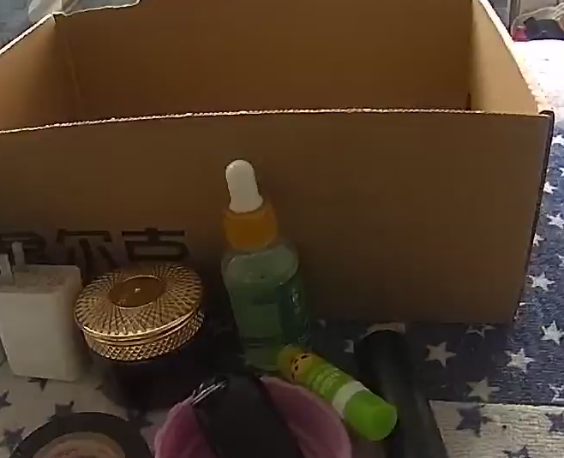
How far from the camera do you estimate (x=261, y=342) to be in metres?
0.315

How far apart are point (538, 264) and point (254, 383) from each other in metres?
0.210

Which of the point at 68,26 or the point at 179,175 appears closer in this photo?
the point at 179,175

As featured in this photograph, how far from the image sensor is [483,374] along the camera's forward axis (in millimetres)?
310

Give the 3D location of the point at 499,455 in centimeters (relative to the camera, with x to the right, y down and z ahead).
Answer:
(9.8, 10.0, 26.7)

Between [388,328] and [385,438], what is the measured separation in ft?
0.236

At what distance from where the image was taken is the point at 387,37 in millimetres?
482

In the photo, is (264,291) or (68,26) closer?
(264,291)

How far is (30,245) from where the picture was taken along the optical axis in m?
0.343

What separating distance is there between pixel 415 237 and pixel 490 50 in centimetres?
15.6

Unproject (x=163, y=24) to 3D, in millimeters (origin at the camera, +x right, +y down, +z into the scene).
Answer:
(-96, -169, 505)

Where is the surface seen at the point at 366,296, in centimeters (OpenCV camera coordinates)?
(4.5, 3.5, 34.0)

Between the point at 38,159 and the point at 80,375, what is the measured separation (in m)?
0.116

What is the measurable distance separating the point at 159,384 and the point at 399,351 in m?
0.118

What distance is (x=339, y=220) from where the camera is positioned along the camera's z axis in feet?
1.022

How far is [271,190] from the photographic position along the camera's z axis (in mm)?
306

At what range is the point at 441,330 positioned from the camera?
34.1 cm

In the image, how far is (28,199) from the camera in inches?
12.78

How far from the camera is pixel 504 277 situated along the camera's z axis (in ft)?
1.049

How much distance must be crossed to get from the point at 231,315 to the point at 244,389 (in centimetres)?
7.9
